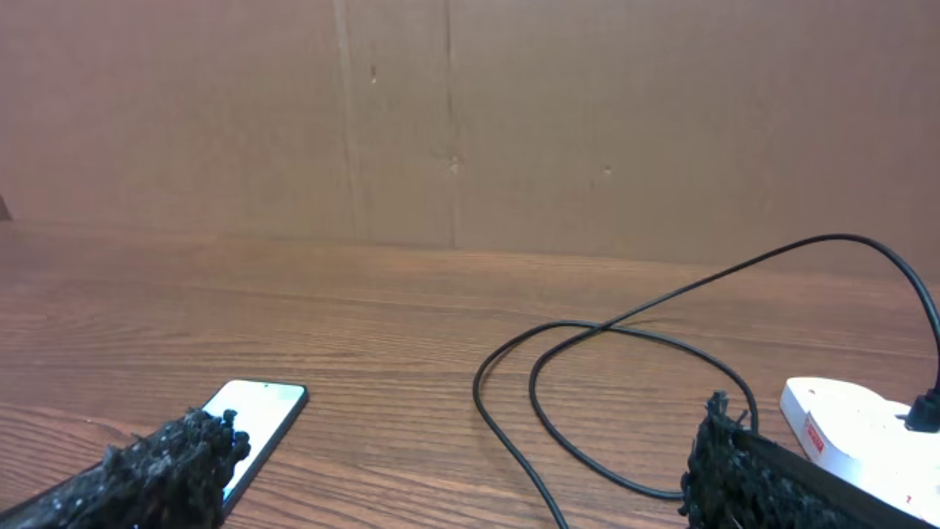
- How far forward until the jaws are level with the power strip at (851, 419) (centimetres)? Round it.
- Around 14 cm to go.
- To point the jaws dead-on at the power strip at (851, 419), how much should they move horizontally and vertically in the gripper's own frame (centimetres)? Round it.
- Move the gripper 22 cm to the right and 12 cm down.
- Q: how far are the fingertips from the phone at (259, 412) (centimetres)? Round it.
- I estimate 32 cm.
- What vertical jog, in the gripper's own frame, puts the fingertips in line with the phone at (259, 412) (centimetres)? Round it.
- In gripper coordinates, the vertical correction needed to align with the phone at (259, 412) is 18 cm down.
